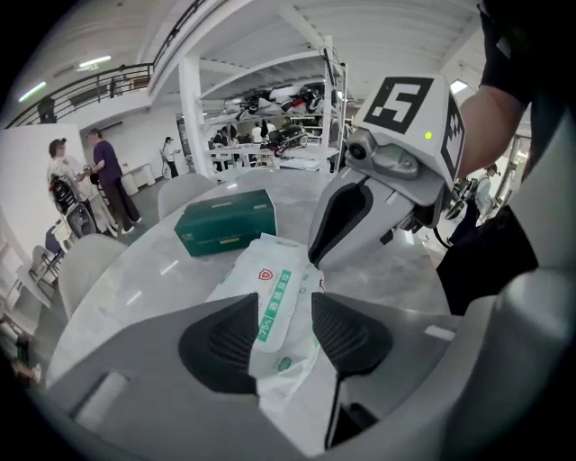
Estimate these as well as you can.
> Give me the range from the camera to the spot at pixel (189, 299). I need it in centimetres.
~17.3cm
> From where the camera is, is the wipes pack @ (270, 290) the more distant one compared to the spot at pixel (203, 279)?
no
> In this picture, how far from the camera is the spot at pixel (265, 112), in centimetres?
~109.1cm
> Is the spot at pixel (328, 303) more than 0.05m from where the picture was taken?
yes
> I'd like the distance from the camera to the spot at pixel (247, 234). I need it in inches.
~9.1in
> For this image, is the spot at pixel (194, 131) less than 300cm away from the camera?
yes
